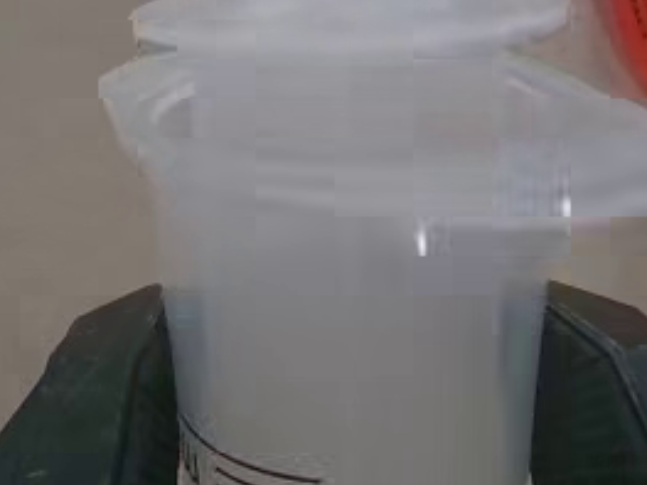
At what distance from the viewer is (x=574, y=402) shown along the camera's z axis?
0.265 feet

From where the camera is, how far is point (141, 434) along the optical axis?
0.072 metres

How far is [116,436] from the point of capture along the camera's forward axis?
0.068 metres

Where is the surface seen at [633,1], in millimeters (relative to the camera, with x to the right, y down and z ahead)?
(58, -45, 187)

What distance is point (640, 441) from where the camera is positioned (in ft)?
0.224

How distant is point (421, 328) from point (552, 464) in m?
0.018

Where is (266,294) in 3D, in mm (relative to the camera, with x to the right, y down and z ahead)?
(-5, 4, 80)

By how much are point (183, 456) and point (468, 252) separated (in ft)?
0.112

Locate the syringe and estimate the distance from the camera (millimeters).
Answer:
(355, 478), 84 millimeters

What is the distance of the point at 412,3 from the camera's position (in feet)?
0.270

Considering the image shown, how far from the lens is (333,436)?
83mm

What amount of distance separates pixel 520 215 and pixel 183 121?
3.0 cm

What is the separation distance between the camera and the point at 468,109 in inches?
3.18

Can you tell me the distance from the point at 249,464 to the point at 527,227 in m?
0.032

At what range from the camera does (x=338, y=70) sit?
0.081 meters
